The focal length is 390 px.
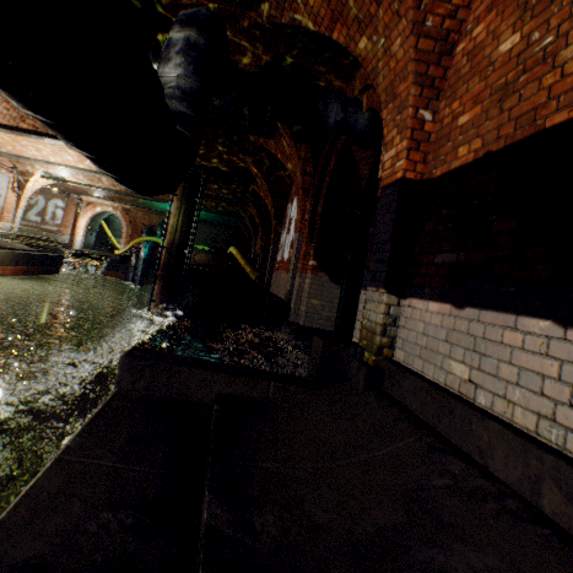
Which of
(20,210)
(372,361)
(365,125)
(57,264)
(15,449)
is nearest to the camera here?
(372,361)

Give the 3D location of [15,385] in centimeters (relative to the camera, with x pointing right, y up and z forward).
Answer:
(-1122, -405, 1592)

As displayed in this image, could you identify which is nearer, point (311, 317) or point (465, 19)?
point (465, 19)

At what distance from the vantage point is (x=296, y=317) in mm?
8125

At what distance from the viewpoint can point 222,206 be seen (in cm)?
2203

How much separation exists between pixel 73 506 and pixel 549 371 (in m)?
2.30

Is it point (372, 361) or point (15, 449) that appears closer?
point (372, 361)

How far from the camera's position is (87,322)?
1123 inches

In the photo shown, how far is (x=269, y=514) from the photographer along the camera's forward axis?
1.94 m

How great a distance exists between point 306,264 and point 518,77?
19.0 ft

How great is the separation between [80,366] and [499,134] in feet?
73.6

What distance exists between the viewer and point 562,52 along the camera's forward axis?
2.15 metres

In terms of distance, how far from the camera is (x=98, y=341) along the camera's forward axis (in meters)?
25.9

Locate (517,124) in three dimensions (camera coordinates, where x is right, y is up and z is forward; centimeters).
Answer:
(141, 100, 243)

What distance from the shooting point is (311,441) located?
2766 millimetres

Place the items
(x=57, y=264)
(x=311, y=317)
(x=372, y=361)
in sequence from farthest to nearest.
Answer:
(x=57, y=264) → (x=311, y=317) → (x=372, y=361)

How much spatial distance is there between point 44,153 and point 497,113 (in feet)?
60.6

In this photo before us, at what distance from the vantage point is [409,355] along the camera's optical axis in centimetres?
332

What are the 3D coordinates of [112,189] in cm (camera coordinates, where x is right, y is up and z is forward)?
(-1019, 568, 2173)

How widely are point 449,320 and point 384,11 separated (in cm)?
283

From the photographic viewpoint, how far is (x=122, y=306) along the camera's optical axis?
28.7 meters

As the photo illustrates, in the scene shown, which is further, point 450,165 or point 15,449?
point 15,449

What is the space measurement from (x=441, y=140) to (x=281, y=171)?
921 centimetres
